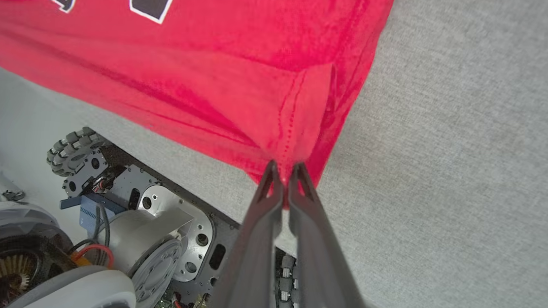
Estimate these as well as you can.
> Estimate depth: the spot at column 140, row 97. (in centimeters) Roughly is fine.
19 cm.
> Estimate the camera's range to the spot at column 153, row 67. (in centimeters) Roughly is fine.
18 cm.
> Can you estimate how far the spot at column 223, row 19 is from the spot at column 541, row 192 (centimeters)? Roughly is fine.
22 cm.
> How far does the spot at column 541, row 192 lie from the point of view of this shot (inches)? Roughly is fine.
5 in.
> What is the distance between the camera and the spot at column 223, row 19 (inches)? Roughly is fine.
6 in.
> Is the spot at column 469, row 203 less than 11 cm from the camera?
No.
